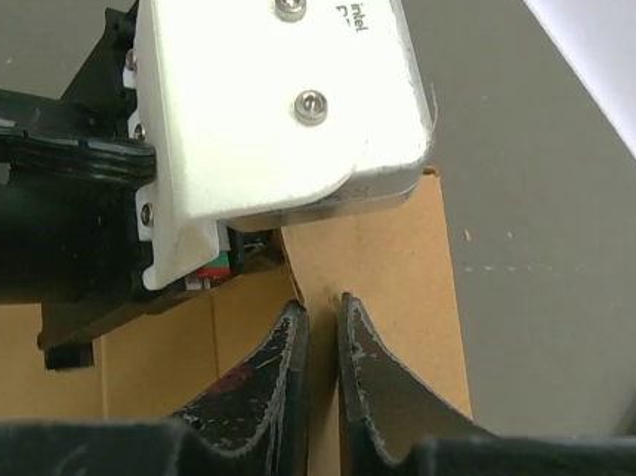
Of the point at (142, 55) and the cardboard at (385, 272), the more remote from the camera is the cardboard at (385, 272).
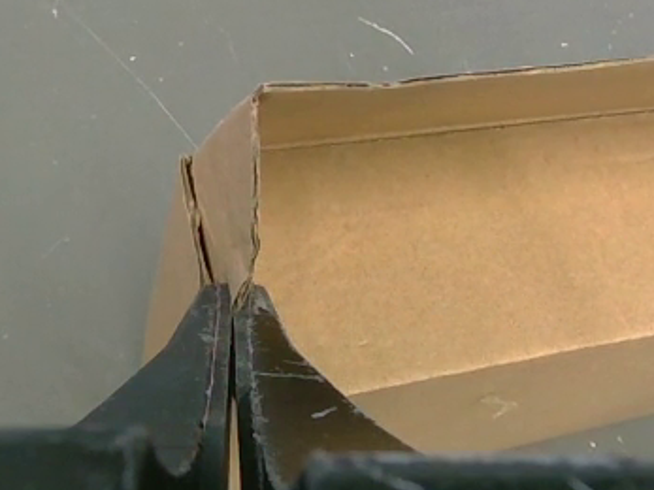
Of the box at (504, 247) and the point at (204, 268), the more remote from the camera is the box at (504, 247).
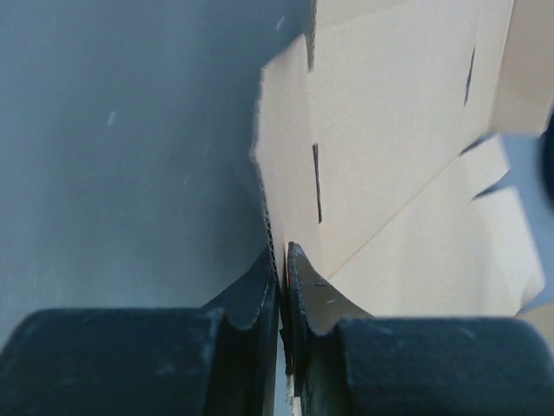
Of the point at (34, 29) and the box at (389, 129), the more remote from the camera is the box at (389, 129).
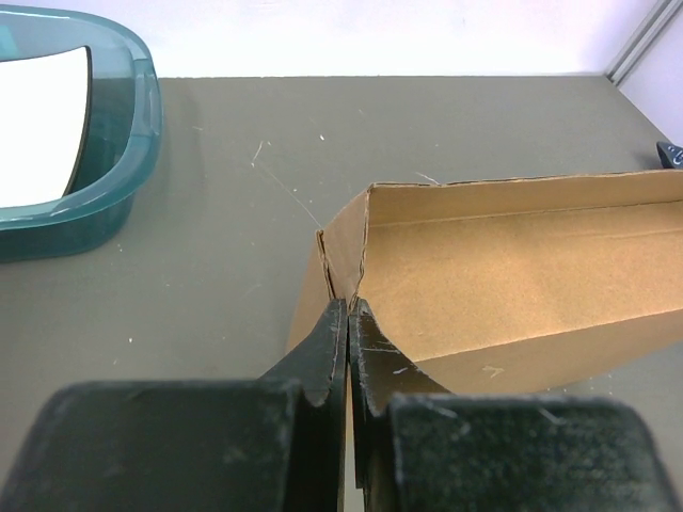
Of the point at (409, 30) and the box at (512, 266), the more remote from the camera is the point at (409, 30).
